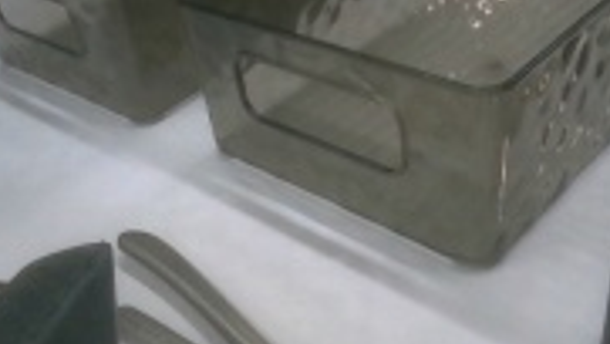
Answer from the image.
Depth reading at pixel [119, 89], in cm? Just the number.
37.3
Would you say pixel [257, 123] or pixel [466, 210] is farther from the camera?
pixel [257, 123]
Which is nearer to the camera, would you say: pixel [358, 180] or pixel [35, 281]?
pixel [35, 281]
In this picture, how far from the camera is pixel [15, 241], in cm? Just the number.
31.7
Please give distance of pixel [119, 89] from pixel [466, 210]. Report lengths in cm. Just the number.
19.9
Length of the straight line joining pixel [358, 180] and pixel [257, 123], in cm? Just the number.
5.5
